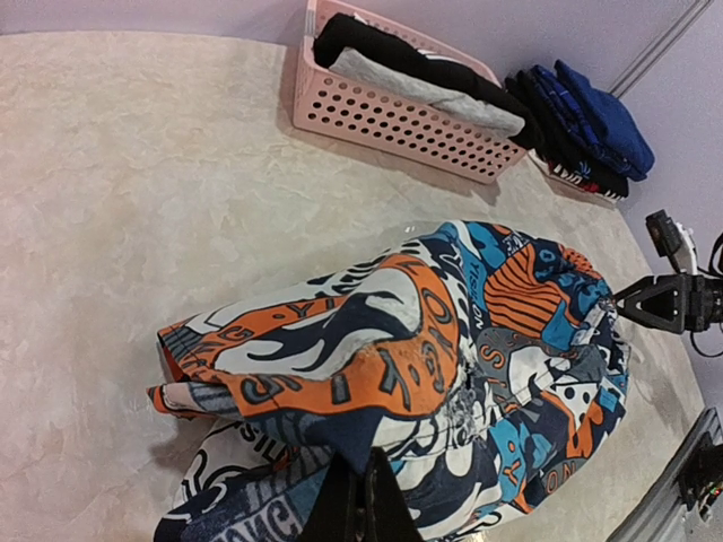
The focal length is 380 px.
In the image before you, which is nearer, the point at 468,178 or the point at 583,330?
the point at 583,330

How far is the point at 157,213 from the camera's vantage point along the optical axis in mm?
273

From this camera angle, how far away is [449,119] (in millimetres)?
378

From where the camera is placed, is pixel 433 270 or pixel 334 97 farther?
pixel 334 97

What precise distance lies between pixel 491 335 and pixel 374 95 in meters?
0.246

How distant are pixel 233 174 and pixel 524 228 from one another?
365mm

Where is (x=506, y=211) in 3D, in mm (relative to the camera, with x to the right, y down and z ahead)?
(193, -70, 475)

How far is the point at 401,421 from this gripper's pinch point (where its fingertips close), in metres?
0.017

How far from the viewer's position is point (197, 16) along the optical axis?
0.409 meters

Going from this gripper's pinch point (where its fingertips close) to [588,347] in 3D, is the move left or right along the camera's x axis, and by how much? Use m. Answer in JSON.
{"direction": "right", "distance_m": 0.212}

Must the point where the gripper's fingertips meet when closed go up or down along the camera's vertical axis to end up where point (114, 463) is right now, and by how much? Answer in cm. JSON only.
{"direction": "down", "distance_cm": 6.6}

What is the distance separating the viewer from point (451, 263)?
0.763ft

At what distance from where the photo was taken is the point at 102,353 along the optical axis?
20.7 cm

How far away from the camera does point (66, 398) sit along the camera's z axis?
182 millimetres

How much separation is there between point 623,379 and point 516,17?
0.574 metres

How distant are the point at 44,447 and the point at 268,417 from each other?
0.191 meters

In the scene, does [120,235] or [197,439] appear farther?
[120,235]

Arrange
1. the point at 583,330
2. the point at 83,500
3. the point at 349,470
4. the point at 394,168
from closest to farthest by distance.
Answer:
the point at 349,470 < the point at 83,500 < the point at 583,330 < the point at 394,168

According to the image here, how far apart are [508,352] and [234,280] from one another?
0.215m

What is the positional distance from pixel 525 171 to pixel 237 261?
18.91 inches

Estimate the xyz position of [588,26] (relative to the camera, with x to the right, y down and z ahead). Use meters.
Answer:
(0.440, -0.458, 0.548)

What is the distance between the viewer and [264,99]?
39.3cm

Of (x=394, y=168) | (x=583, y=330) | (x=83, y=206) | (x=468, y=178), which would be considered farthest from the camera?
(x=468, y=178)

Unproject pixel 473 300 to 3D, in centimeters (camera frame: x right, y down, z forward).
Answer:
(9.6, 3.0, 31.0)

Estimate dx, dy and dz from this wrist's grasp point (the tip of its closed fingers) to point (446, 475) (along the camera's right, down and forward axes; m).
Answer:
(0.031, 0.022, 0.028)

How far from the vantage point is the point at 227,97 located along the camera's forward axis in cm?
37.1

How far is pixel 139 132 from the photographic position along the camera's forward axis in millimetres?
302
